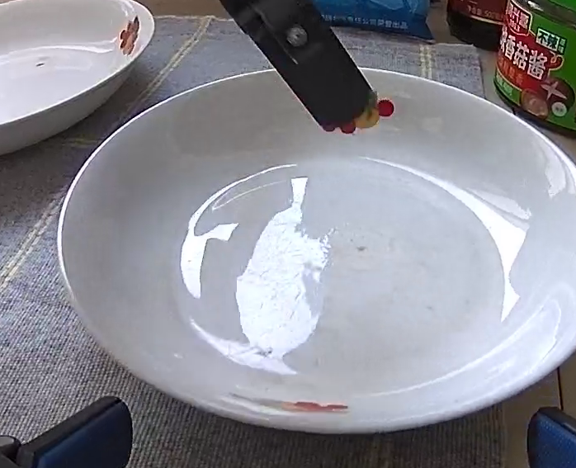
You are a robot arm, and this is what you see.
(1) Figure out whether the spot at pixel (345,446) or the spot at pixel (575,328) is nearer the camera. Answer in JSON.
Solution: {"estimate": "spot at pixel (575,328)"}
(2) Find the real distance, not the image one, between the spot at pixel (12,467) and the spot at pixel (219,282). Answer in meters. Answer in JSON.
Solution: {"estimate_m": 0.133}
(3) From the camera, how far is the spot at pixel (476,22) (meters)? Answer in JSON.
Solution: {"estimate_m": 0.371}
